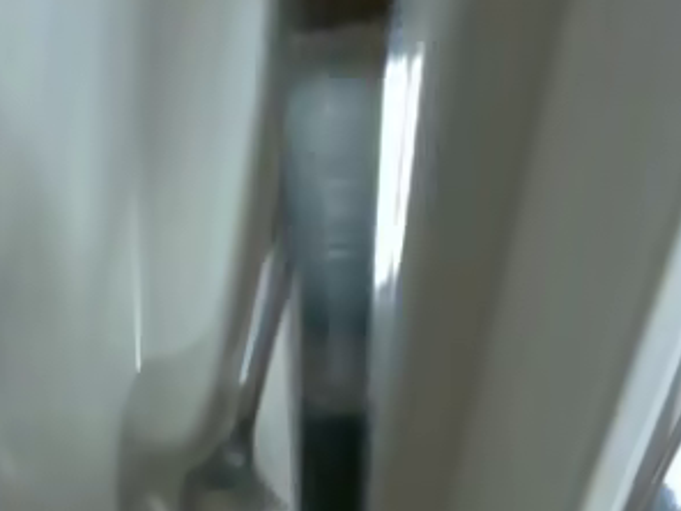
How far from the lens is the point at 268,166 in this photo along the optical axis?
0.143 meters

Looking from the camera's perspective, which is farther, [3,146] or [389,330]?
[389,330]

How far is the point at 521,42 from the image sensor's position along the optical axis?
129 millimetres

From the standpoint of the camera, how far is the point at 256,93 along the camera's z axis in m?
0.139

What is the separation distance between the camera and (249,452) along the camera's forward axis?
6.64 inches

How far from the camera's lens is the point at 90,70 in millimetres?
136

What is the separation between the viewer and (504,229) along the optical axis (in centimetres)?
14.2

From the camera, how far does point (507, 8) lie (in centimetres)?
12.8

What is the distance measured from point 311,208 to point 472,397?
5.3cm

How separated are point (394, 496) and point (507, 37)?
0.332ft

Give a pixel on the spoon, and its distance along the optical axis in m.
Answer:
(196, 498), 0.175 m

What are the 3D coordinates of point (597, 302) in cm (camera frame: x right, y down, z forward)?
(3.9, 0.7, 11.5)

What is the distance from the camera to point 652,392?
0.346 ft

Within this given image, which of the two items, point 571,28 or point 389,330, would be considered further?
point 389,330

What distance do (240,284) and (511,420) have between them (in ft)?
0.199

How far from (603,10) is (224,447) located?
0.387ft

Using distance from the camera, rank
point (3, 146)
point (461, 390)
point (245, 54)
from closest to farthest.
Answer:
point (3, 146), point (245, 54), point (461, 390)

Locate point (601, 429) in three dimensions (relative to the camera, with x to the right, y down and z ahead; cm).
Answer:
(3.9, 2.6, 11.0)
